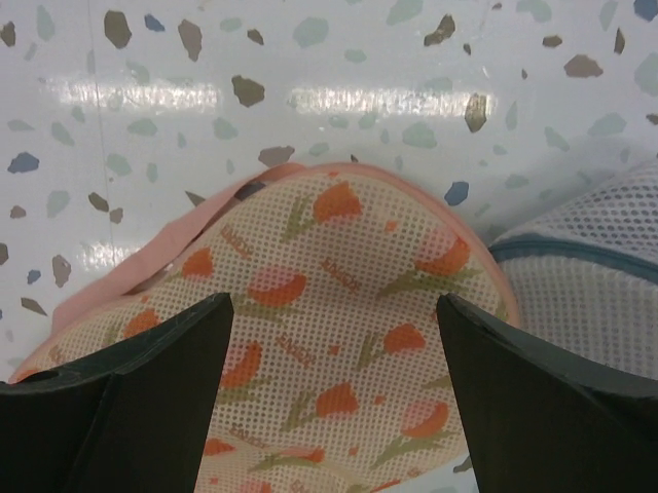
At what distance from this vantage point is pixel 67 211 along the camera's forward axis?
241mm

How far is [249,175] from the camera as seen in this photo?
0.235 meters

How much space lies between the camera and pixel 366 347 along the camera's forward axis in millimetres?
208

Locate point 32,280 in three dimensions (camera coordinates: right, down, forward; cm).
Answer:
(-19.2, 1.8, 25.2)

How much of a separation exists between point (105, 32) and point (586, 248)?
0.873 feet

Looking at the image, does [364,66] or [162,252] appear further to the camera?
[162,252]

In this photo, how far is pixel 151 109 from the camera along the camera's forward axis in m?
0.227

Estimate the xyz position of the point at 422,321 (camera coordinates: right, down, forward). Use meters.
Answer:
(0.042, 0.035, 0.202)

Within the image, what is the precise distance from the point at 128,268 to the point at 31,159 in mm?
83

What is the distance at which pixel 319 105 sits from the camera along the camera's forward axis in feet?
0.739

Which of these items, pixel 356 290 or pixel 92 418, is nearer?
pixel 92 418

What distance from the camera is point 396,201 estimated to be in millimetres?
183

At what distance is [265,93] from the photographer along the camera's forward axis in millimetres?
224

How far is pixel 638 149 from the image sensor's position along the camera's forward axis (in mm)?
228

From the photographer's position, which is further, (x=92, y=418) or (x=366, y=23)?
(x=366, y=23)

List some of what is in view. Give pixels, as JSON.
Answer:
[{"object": "white mesh bag", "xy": [586, 267]}]

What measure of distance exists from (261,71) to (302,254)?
107mm

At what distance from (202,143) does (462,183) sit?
0.151 metres
